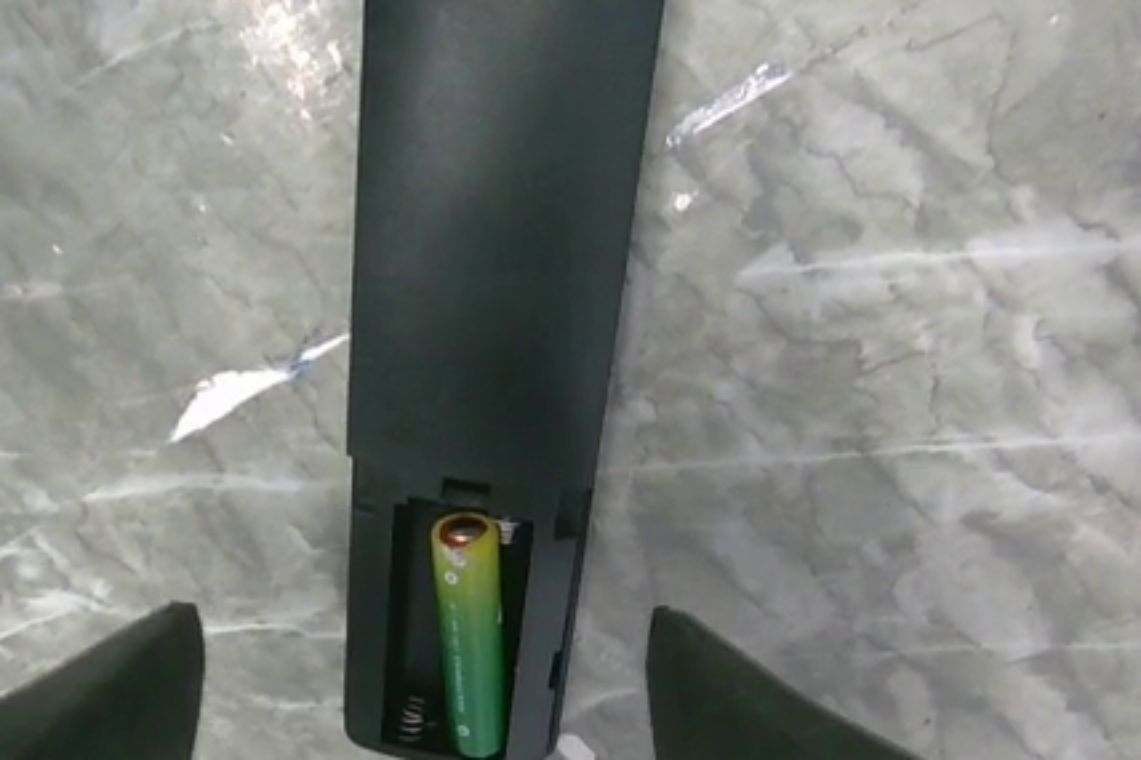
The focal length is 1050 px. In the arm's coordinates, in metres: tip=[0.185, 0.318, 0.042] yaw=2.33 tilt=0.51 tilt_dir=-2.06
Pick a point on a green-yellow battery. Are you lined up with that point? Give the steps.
Green-yellow battery: pixel (465, 537)
Spot straight below the gripper: (440, 586)
Gap right in the picture: about 0.003 m
Gap up in the picture: about 0.008 m
Picture right, in the arm's axes = (cos(yaw), sin(yaw)) = (cos(2.33), sin(2.33)) = (-0.688, 0.725)
Picture up, in the arm's axes = (-sin(yaw), cos(yaw)) = (-0.725, -0.688)
Move = gap right * picture right + gap up * picture up = 0.003 * (-0.688, 0.725) + 0.008 * (-0.725, -0.688) = (-0.008, -0.003) m
Goal = tip + move = (0.185, 0.318) + (-0.008, -0.003) = (0.177, 0.315) m
Distance to move = sqrt((-0.008)^2 + (-0.003)^2) = 0.009 m
Lined up (within 0.02 m)? 0.009 < 0.02, so yes
